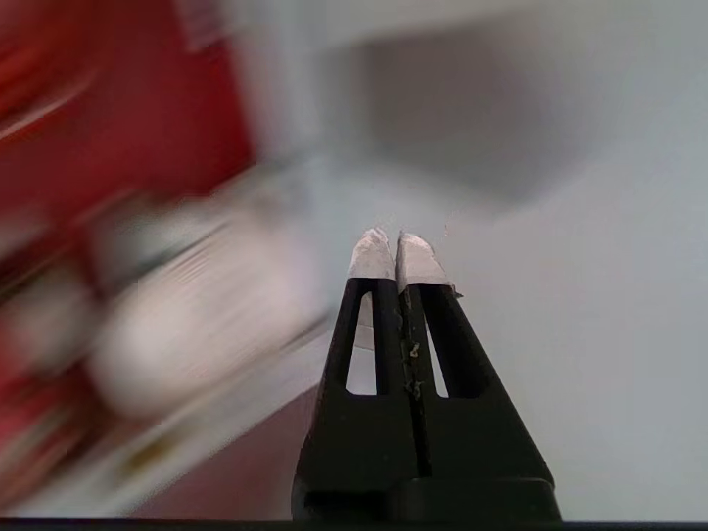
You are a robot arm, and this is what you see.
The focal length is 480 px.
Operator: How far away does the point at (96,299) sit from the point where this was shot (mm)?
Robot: 565 millimeters
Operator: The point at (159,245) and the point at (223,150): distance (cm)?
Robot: 19.5 centimeters
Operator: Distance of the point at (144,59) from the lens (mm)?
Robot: 583 millimeters
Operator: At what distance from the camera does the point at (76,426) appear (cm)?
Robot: 56.6 centimeters
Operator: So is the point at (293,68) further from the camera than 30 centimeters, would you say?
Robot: Yep
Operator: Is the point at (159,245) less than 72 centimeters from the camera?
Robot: Yep
